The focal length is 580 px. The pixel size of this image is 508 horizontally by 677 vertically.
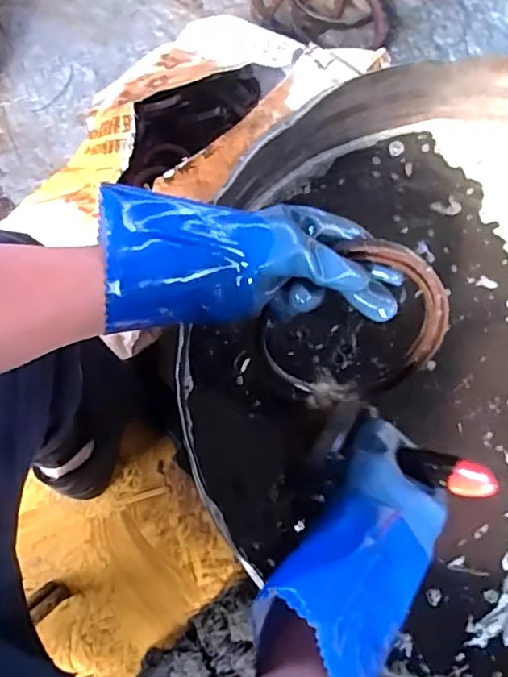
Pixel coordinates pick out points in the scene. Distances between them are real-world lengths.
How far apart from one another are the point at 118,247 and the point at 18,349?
0.091 m

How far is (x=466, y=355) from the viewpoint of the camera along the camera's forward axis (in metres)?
0.558

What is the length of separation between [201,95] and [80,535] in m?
0.635

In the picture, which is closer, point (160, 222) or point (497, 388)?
point (160, 222)

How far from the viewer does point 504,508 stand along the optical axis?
52.0 cm

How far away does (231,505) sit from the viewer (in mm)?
519

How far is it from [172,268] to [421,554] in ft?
0.823

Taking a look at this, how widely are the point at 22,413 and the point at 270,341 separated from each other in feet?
0.771

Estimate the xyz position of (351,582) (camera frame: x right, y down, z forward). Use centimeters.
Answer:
(5.3, 13.6, 32.0)

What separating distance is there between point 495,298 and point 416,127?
7.45 inches

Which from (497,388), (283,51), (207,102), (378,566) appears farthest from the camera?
(207,102)

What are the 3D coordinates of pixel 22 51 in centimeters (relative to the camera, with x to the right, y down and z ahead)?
(-36.1, -44.4, 91.8)

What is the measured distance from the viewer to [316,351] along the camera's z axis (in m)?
0.551

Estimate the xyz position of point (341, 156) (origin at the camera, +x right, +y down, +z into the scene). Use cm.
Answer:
(8.8, -18.3, 60.2)

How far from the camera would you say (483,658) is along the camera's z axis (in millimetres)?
489

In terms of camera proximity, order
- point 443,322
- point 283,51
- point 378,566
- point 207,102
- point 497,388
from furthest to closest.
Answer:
point 207,102
point 283,51
point 497,388
point 443,322
point 378,566

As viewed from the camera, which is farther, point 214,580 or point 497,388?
point 214,580

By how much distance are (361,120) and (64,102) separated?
1.740 ft

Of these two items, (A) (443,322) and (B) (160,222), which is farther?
(A) (443,322)

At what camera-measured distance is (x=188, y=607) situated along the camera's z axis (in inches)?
29.64

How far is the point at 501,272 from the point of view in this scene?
1.900 ft

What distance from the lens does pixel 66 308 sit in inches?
14.40

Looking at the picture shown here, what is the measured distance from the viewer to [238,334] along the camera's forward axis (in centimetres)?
54.8
